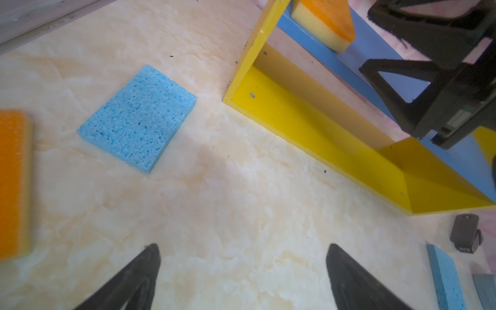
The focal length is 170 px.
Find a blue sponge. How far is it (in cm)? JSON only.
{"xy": [135, 124], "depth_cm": 19.8}
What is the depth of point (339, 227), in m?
0.301
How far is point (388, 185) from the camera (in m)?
0.402
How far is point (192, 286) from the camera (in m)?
0.178
